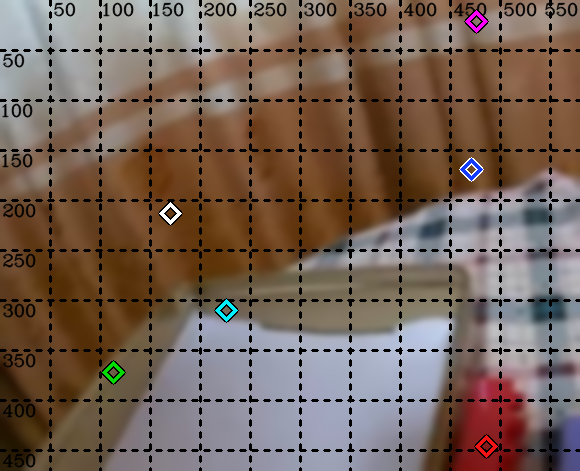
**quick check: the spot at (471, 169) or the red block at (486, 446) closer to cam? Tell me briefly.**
That's the red block at (486, 446).

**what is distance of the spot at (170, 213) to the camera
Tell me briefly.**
Estimated at 77.9 centimeters.

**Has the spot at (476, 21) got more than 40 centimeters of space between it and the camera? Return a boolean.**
true

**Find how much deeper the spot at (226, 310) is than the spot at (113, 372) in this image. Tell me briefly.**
My estimate is 6.1 centimeters.

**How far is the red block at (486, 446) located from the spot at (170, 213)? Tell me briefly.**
I get 64.4 centimeters.

